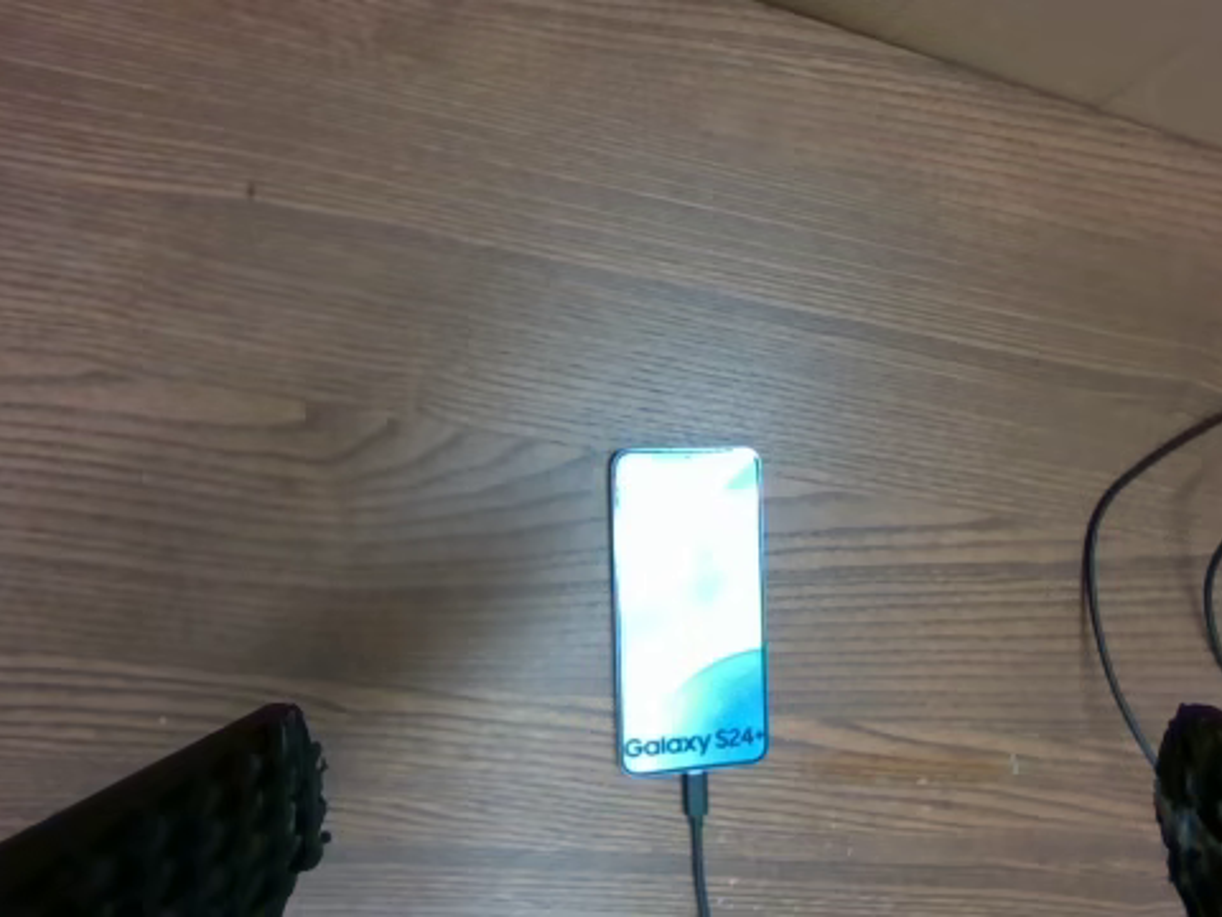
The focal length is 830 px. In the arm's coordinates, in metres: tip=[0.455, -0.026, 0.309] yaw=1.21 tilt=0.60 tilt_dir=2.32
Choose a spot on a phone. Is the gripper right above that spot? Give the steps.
Phone: at (688, 492)
Spot straight below the gripper: (519, 575)
Offset right in the image: about 0.080 m
Offset up in the image: about 0.041 m
Image right, in the arm's axes = (cos(yaw), sin(yaw)) = (cos(1.21), sin(1.21)) = (0.353, 0.936)
Image up, in the arm's axes = (-sin(yaw), cos(yaw)) = (-0.936, 0.353)
Move = offset right * image right + offset up * image up = 0.080 * (0.353, 0.936) + 0.041 * (-0.936, 0.353) = (-0.010, 0.089) m
Goal = tip + move = (0.455, -0.026) + (-0.010, 0.089) = (0.445, 0.063) m
Length of the move = sqrt((-0.010)^2 + 0.089^2) = 0.090 m
Lined up (within 0.02 m)? 0.090 >= 0.02, so no
